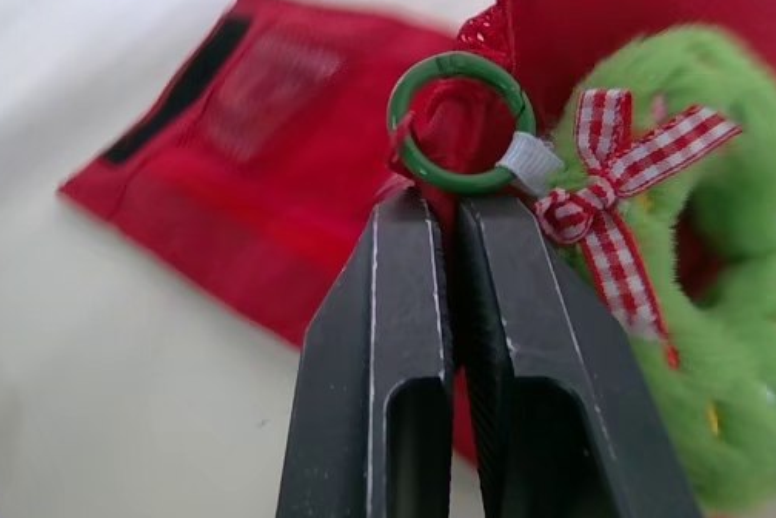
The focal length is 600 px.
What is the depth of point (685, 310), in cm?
8.9
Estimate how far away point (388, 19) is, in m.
0.323
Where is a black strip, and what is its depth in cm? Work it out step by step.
Position in the image: (220, 45)
Edges: (116, 164), (247, 19)
Size in the image = sqrt((247 - 116)^2 + (164 - 19)^2) = 195 px
Physical size: about 11.9 cm
Distance from the camera = focal length * physical size / size in the image = 600 * 11.9 / 195 = 36.6 cm
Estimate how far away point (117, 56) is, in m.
0.413
